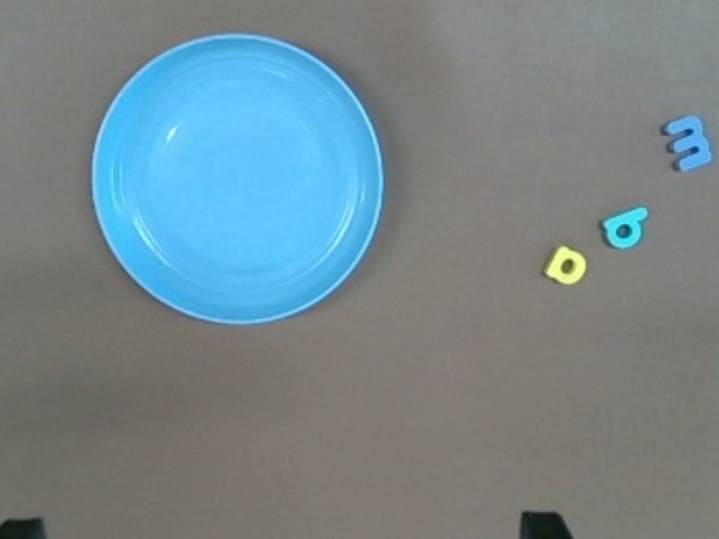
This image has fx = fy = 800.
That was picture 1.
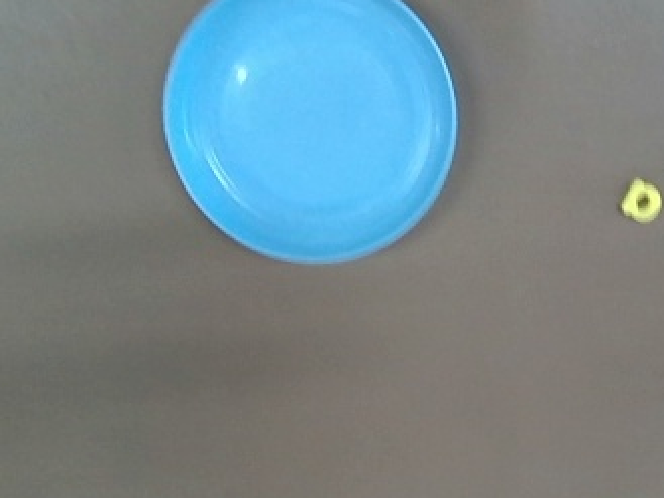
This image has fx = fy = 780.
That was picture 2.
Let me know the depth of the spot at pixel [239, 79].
The spot at pixel [239, 79] sits about 21.6 inches away.

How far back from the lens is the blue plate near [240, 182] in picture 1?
That's 22.0 inches.

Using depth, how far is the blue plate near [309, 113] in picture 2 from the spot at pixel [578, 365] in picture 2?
Looks like 10.8 inches.

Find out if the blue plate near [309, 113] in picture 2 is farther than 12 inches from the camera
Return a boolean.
true

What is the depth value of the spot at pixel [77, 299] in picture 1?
22.7 inches or so.

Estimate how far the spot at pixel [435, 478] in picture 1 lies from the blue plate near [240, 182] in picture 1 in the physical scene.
Around 10.5 inches, point to point.

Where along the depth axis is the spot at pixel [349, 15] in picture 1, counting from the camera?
Estimated at 21.4 inches.

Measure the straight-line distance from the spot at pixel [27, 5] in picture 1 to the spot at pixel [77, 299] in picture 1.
I'd say 8.3 inches.

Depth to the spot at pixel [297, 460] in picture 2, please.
Looks like 24.5 inches.

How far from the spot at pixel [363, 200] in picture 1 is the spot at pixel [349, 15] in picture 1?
About 5.1 inches, straight-line.

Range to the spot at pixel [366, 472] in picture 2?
That's 24.3 inches.

